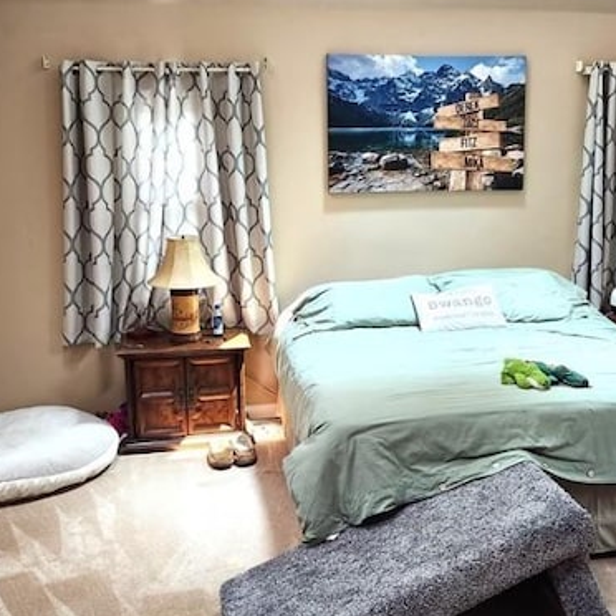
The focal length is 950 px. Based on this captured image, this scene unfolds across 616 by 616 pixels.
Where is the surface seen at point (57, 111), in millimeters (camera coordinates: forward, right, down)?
(5155, -1332, -1050)

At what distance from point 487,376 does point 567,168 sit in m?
2.09

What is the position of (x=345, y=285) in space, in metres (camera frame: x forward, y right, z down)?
(5.23, 0.21, -0.12)

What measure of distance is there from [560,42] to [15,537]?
390cm

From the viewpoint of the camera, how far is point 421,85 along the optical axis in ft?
17.5

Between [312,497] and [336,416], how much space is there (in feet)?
1.07

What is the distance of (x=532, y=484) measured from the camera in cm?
324

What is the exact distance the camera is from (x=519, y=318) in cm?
503

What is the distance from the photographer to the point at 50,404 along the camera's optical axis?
17.8ft

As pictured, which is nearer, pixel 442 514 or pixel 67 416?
pixel 442 514

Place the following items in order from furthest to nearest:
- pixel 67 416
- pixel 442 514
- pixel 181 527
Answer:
pixel 67 416, pixel 181 527, pixel 442 514

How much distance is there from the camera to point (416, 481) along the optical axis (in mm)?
3537

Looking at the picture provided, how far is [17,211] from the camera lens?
5244 mm

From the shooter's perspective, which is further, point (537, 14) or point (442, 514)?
point (537, 14)

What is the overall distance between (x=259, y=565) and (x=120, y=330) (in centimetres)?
205

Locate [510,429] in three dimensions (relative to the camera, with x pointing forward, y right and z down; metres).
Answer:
(3.58, 0.77, 0.46)

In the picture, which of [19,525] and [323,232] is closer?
[19,525]

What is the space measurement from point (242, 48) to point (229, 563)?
9.20 ft

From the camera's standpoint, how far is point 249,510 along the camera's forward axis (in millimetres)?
4335

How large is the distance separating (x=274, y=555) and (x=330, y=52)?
280 cm

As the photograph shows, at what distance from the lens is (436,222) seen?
5553mm

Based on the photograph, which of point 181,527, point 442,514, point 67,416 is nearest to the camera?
point 442,514

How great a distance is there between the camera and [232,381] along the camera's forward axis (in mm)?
5124
